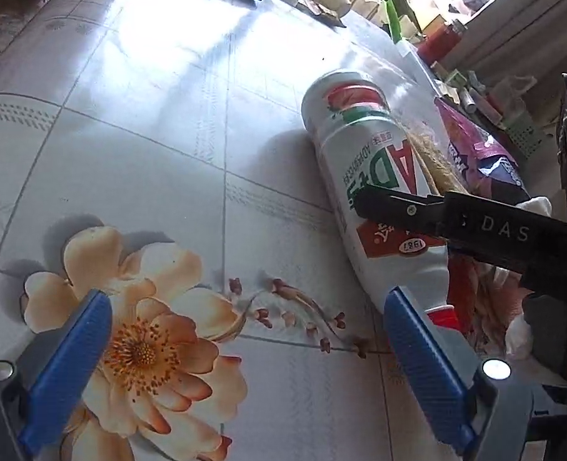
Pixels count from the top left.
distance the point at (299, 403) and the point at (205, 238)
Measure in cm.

approx. 9.2 cm

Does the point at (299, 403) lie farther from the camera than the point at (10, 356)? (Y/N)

Y

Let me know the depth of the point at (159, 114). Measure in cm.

approx. 21.3 cm

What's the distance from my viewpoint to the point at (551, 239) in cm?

approx. 12.2 cm

